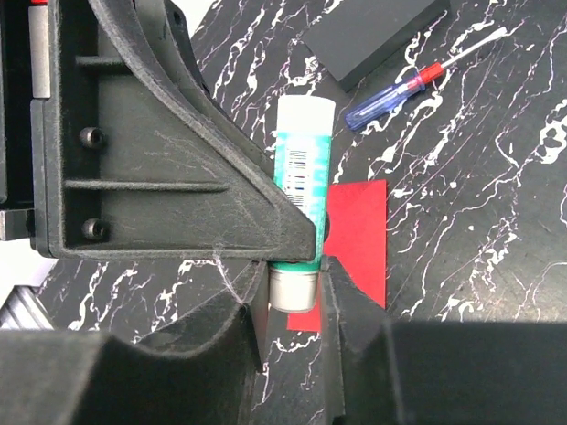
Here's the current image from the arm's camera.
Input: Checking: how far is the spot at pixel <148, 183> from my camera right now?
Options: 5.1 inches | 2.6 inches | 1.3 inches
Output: 5.1 inches
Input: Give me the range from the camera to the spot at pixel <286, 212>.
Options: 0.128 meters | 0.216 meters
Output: 0.128 meters
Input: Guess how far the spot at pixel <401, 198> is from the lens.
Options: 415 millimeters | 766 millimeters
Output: 415 millimeters
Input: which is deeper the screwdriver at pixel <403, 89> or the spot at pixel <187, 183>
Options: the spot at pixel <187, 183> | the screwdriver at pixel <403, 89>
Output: the screwdriver at pixel <403, 89>
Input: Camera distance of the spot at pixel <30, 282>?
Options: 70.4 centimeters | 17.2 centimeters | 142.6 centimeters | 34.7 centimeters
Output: 70.4 centimeters
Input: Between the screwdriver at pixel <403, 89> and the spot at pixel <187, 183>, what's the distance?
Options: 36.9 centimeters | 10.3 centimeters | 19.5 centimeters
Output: 36.9 centimeters
